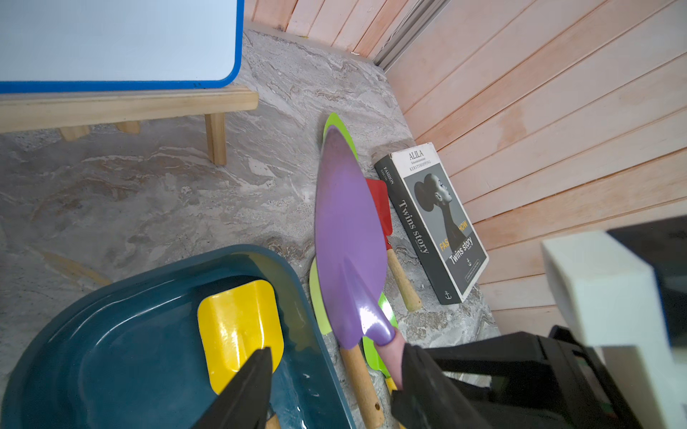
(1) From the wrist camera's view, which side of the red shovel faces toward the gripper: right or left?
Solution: left
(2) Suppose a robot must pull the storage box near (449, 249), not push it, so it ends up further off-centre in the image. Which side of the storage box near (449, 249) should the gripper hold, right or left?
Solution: right
